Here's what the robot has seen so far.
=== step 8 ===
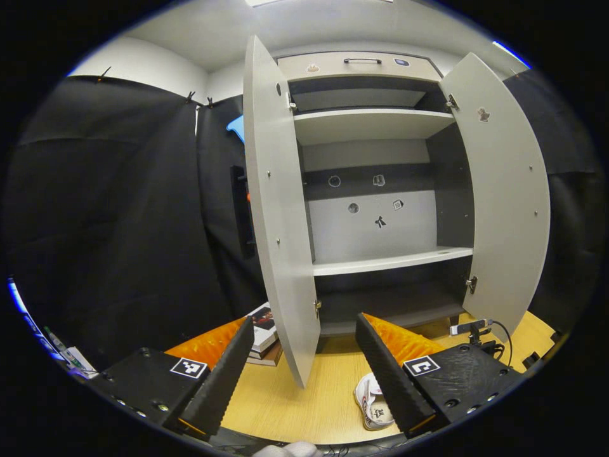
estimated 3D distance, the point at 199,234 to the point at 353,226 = 0.751 m
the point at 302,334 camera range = 0.327 m
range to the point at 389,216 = 0.683 m
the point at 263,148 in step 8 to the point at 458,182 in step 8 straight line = 0.581 m
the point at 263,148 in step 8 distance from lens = 0.243 m
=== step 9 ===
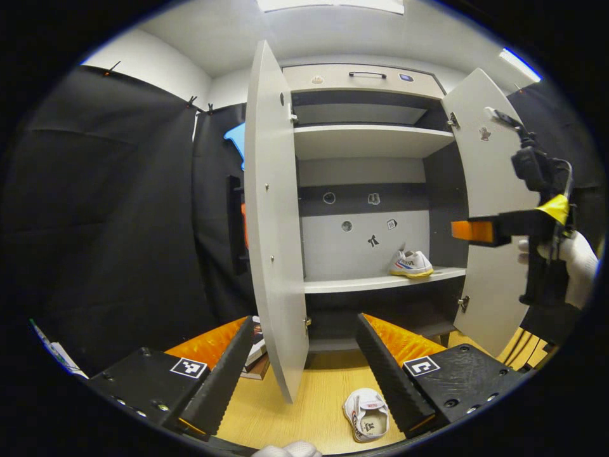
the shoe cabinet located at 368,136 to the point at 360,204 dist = 0.277 m
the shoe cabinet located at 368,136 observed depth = 0.495 m
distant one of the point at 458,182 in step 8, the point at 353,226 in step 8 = the point at 353,226 in step 8
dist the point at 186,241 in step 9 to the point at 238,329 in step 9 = 0.928 m
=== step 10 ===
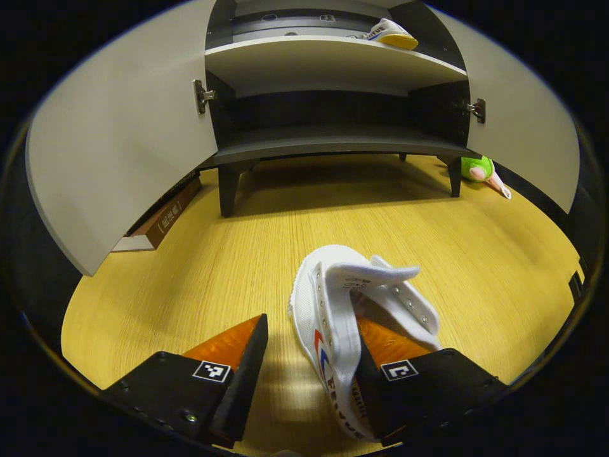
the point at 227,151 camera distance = 0.260 m
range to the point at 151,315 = 0.175 m
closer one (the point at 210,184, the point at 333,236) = the point at 333,236
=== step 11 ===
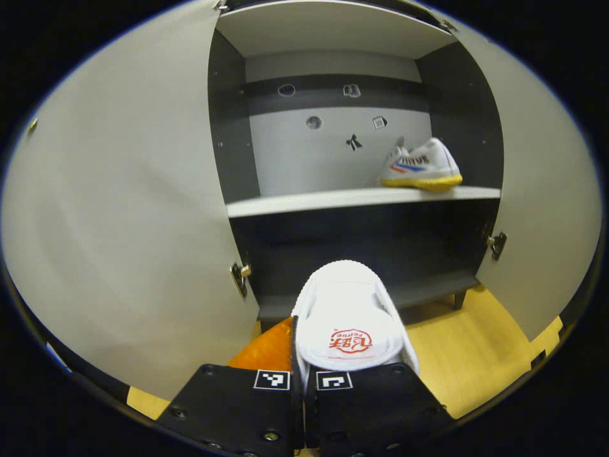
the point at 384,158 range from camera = 0.450 m
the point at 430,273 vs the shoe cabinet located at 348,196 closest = the shoe cabinet located at 348,196
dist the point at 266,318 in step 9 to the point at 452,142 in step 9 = 0.702 m
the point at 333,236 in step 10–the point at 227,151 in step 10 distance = 0.206 m
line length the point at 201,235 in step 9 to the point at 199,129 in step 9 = 0.727 m
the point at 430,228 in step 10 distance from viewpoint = 0.263 m
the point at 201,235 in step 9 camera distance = 0.978 m
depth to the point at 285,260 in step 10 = 0.244 m
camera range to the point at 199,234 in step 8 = 0.940 m
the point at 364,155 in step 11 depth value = 0.449 m
